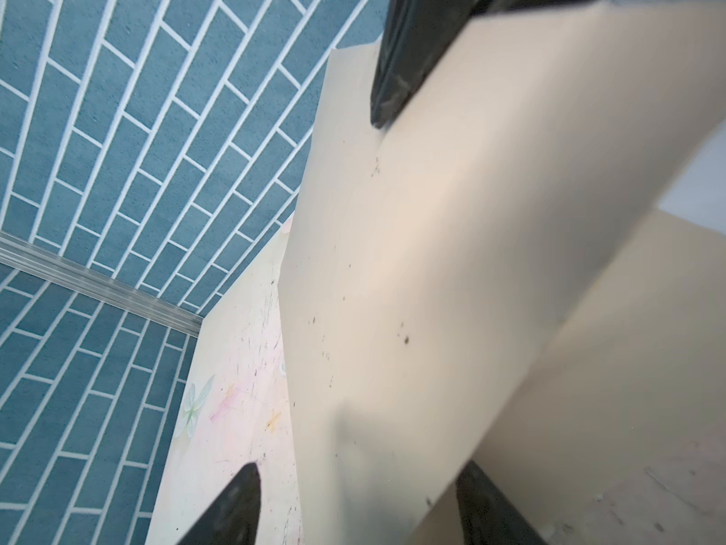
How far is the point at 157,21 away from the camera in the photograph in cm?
37.8

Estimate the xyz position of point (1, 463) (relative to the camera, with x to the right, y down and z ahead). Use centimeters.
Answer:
(-48.1, 23.4, 37.4)

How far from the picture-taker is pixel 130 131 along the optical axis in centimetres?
44.4

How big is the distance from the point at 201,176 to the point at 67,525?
1.640 feet

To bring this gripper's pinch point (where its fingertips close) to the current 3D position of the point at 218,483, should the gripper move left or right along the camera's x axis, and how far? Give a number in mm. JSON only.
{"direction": "left", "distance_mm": 152}

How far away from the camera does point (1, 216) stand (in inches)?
19.12

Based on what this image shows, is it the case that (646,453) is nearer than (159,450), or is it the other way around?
(646,453)

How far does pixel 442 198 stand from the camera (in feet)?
0.228

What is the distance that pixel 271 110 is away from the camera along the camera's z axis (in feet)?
1.507

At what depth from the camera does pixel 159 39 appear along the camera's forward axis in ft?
1.274

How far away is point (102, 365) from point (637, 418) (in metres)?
0.712

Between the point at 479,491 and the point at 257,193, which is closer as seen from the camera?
the point at 479,491

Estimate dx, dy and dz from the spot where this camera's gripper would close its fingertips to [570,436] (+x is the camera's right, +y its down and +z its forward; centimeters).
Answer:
(8.8, 0.6, 3.3)

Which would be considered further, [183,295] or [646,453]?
[183,295]

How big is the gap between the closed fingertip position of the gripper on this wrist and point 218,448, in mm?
329

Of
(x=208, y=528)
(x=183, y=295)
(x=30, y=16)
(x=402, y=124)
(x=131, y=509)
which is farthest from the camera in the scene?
(x=183, y=295)

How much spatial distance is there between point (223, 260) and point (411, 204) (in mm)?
605

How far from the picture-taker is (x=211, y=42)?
0.399 meters

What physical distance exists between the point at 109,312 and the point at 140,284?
7.3 cm

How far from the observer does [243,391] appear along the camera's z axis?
0.356 metres

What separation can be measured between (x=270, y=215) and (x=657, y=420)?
0.553 meters

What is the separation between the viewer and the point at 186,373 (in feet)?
1.994

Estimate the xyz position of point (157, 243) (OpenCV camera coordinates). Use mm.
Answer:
(-384, -49, 564)

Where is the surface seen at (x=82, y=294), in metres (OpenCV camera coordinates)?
(-0.538, 0.038, 0.568)

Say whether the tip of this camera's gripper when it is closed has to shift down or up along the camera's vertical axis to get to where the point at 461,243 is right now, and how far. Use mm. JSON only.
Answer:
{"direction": "up", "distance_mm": 63}

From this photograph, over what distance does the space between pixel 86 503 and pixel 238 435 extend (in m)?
0.315

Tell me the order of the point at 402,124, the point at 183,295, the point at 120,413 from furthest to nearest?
the point at 183,295 → the point at 120,413 → the point at 402,124
